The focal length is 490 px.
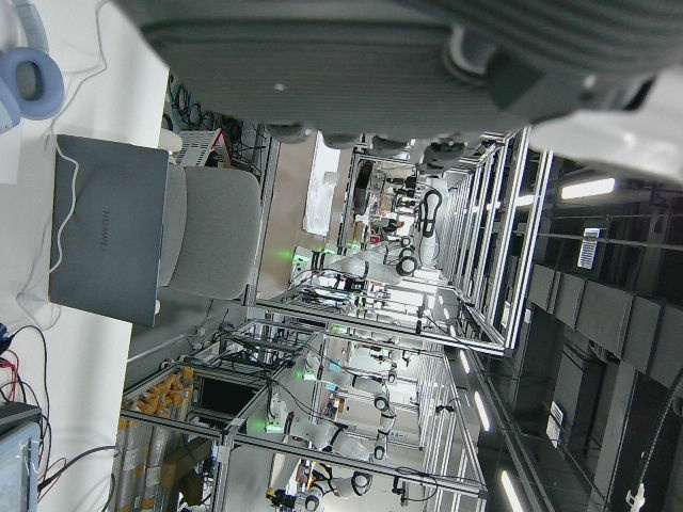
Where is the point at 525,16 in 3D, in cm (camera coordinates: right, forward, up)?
(2.7, 7.2, 3.5)

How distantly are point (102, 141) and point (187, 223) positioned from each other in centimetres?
41.9

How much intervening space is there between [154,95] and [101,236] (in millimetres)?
345

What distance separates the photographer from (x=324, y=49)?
8.9cm

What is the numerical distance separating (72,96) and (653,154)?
0.973m

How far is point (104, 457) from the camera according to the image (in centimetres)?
107.1

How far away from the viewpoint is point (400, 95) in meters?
0.100

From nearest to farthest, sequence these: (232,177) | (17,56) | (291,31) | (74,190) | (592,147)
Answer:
(291,31)
(592,147)
(17,56)
(74,190)
(232,177)

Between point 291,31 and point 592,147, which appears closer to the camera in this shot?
point 291,31

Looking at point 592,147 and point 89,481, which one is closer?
point 592,147

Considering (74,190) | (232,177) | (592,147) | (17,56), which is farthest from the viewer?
(232,177)

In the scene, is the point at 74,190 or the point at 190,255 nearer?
the point at 74,190

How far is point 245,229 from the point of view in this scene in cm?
123.6

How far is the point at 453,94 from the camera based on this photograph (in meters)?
0.098

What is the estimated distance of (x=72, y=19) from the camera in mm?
846

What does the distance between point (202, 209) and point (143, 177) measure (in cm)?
39.0

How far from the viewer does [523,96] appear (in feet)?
0.282

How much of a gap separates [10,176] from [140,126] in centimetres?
28.9

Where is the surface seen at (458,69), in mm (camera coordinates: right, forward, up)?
(21, 90, 33)

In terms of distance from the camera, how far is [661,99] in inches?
3.60

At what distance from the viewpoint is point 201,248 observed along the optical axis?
1258 mm

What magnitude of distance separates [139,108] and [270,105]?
101.8cm

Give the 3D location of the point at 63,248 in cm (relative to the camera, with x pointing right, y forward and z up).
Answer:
(-50.3, 88.6, 1.1)
